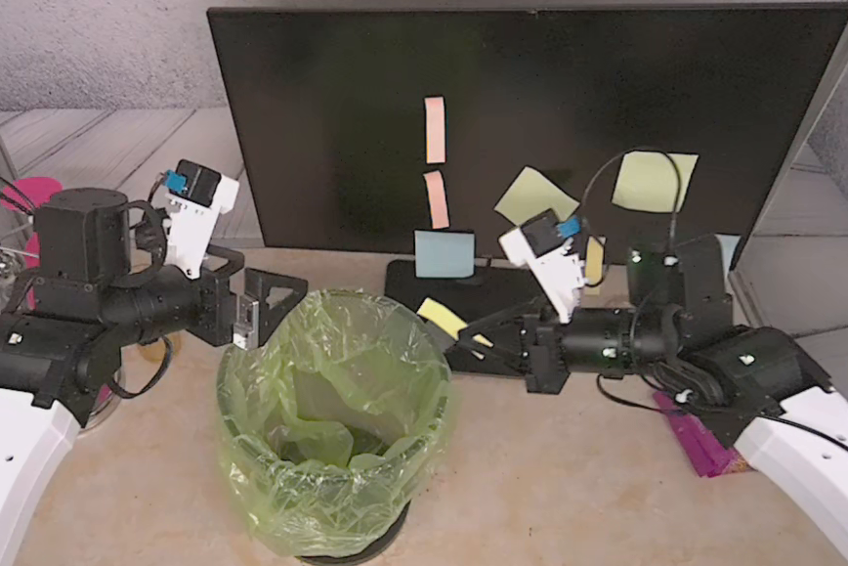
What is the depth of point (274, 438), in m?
0.905
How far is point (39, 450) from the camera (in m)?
0.460
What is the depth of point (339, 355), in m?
0.828
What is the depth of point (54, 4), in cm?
95.7
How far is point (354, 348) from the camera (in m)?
0.823
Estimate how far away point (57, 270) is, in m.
0.524
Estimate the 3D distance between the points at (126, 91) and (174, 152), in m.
0.115
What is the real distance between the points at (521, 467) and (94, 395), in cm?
62.6
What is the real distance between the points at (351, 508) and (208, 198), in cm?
30.8
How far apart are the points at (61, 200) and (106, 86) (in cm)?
58.4
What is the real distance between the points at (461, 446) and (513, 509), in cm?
10.8
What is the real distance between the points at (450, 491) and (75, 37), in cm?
78.0
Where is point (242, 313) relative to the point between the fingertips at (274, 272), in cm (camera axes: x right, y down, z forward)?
-1.7, 3.7, -8.7
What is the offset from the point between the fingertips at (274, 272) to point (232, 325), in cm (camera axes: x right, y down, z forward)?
-2.7, 4.7, -8.1
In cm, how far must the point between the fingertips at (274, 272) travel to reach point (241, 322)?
9.7
